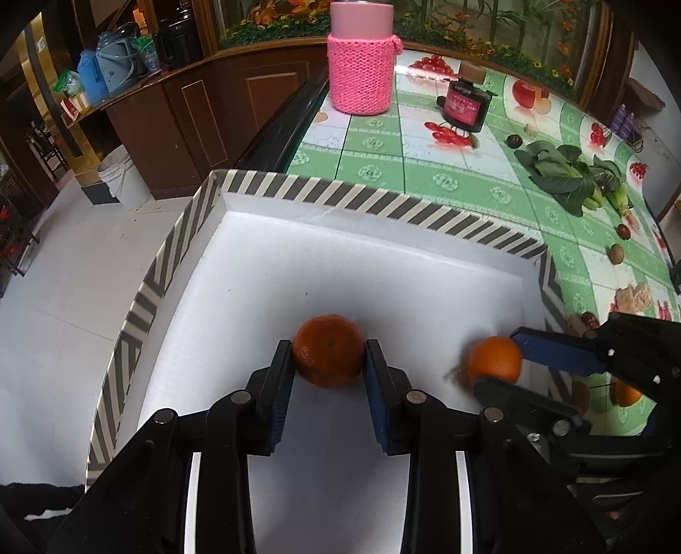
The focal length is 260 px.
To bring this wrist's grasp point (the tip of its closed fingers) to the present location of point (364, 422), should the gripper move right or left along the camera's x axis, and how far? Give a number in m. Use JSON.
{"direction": "right", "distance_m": 0.018}

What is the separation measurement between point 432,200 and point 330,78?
197 mm

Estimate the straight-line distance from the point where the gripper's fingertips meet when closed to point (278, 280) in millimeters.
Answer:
47

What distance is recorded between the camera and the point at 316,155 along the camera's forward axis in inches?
8.77

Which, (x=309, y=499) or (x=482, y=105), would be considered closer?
(x=309, y=499)

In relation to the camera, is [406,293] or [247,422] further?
[406,293]

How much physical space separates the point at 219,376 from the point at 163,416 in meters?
0.06

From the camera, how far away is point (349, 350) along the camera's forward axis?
0.351 ft

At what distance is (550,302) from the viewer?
118 mm

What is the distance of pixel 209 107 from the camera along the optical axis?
94.4 centimetres

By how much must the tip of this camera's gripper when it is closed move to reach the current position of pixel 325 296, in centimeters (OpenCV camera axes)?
(-0.1, -2.6, 1.3)

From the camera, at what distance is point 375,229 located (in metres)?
0.16

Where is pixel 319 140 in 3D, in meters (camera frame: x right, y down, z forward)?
(-0.008, -0.140, 0.237)

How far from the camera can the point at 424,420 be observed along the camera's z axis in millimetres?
66

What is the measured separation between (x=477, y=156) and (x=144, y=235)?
1.54 m

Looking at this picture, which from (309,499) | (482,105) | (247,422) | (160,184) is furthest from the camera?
(160,184)

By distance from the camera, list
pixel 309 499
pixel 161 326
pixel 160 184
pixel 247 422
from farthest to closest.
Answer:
pixel 160 184 → pixel 161 326 → pixel 309 499 → pixel 247 422

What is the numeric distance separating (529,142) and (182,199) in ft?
5.18

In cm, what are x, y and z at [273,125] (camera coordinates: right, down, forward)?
(-6.2, -17.5, 25.6)

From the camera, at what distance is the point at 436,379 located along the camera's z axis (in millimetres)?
122

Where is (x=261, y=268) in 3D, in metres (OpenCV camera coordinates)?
(-0.039, -0.007, 0.150)

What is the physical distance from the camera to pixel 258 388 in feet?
0.28

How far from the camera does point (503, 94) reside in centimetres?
29.0

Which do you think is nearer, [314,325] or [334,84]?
[314,325]

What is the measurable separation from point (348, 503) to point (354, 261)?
134 mm

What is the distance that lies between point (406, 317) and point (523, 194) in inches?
7.77

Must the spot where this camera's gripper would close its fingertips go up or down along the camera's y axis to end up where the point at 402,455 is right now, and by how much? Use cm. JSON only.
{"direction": "down", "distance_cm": 5.1}
